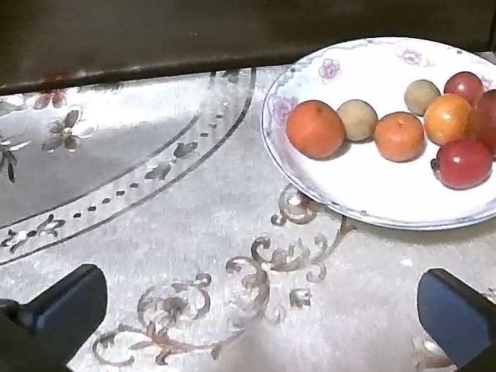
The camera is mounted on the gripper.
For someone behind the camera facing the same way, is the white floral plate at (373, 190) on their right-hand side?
yes
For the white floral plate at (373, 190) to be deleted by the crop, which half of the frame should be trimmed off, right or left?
right
